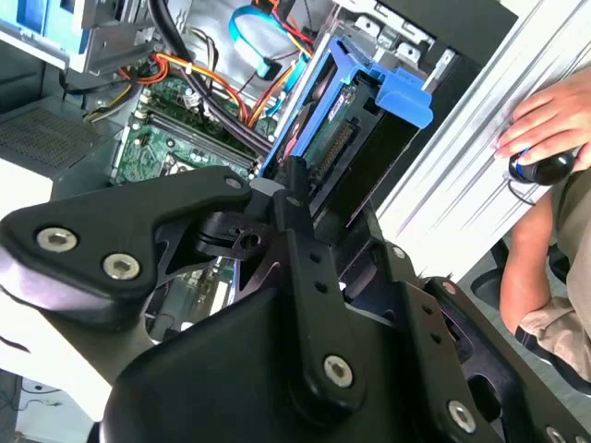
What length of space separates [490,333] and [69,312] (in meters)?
0.106

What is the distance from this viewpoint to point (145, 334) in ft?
0.233

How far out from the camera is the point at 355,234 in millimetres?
139

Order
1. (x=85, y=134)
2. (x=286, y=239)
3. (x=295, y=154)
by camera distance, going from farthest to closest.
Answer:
(x=85, y=134) → (x=295, y=154) → (x=286, y=239)

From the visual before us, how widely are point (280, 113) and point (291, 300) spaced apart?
1.043 ft

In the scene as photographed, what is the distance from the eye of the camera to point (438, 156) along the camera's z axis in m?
0.466

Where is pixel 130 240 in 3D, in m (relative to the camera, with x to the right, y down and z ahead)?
(-0.034, 0.004, 0.075)

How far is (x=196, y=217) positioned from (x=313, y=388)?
5.5cm

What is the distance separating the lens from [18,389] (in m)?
1.876

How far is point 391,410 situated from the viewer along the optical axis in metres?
0.071

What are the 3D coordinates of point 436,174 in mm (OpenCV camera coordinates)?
(186, -59, 480)

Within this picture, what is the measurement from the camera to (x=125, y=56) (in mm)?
320

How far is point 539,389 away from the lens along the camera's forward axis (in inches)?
3.58

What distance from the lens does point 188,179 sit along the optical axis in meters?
0.102

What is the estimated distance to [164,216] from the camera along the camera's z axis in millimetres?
86

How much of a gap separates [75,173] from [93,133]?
0.225 ft

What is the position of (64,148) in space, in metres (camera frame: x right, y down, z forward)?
(-0.228, -0.071, 0.358)

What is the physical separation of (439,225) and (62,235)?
515 millimetres

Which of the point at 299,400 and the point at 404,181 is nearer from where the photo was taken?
the point at 299,400

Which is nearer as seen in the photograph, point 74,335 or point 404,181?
point 74,335

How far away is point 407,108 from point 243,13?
0.675ft

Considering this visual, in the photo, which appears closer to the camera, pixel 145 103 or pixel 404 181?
pixel 145 103

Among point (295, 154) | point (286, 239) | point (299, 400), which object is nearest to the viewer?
point (299, 400)
